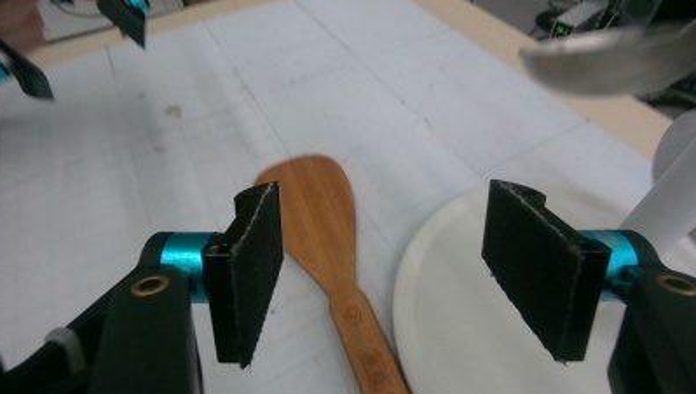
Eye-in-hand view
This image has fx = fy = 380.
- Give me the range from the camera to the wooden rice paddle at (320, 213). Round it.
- About 29 centimetres from the camera.
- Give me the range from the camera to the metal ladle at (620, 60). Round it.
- About 13 centimetres from the camera.
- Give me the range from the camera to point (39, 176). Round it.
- About 33 centimetres from the camera.
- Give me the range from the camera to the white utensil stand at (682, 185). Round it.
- About 13 centimetres from the camera.
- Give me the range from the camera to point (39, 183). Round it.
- About 33 centimetres from the camera.
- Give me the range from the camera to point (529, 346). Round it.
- About 22 centimetres from the camera.
